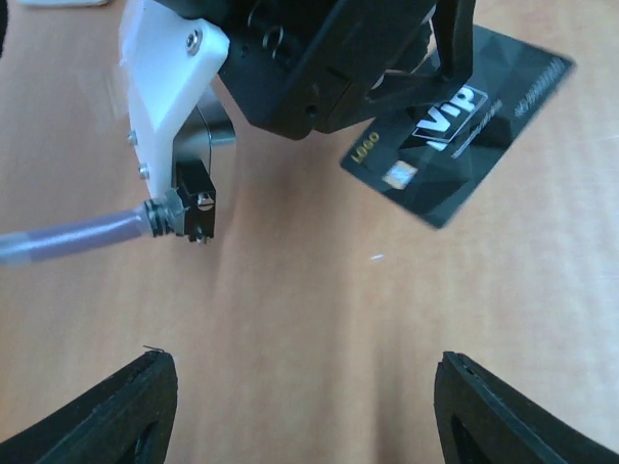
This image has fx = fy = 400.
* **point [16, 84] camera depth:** 28.6 cm
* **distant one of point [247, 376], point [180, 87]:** Point [247, 376]
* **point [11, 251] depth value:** 10.6 cm
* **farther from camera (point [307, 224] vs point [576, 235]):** Point [307, 224]
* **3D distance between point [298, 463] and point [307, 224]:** 9.1 cm
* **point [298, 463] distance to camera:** 14.0 cm
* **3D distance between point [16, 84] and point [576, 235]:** 35.6 cm
